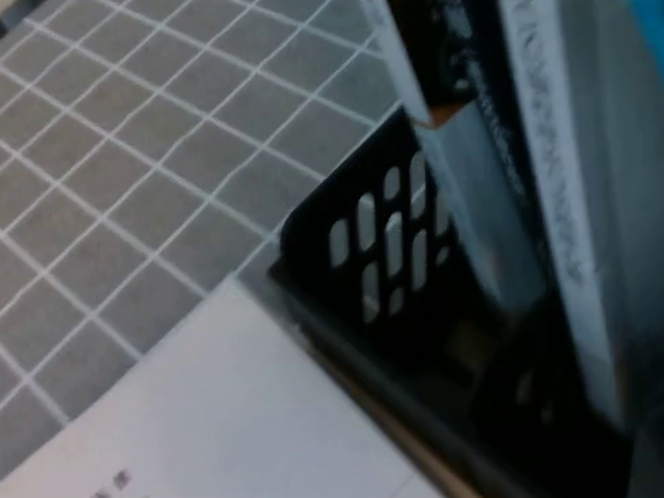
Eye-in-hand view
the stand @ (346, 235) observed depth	27 centimeters
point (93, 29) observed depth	54 centimeters
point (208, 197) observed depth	42 centimeters
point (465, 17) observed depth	22 centimeters
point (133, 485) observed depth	26 centimeters
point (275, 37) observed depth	48 centimeters
